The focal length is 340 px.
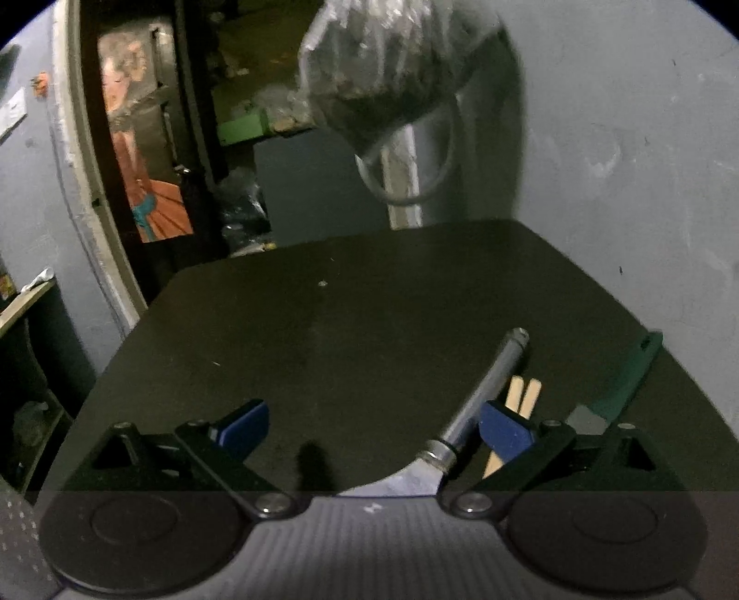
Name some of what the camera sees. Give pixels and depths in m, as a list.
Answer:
- table (369, 300): 0.286 m
- flat black tabletop (369, 322): 0.260 m

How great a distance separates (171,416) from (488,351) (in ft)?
0.727

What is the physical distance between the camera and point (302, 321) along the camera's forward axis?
274 mm

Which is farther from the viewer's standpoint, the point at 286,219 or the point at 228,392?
the point at 286,219

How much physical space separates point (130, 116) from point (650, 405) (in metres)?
1.855

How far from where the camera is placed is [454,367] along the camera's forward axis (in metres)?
0.208

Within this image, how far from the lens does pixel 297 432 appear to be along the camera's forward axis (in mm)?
182

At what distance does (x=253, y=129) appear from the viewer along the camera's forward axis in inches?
57.90

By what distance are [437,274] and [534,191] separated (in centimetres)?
18.0

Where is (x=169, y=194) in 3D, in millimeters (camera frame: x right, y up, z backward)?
(-914, 567, -1250)

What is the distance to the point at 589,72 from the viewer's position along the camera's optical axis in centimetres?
19.0

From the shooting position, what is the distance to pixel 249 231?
1454 millimetres

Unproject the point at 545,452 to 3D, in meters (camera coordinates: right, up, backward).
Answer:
(0.038, -0.029, -0.066)

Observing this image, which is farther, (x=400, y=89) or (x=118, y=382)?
(x=400, y=89)

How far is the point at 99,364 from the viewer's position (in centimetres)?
77.6

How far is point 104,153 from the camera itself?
0.563 meters

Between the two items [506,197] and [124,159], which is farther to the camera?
[124,159]

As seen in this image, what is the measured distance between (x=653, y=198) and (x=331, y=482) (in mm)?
280
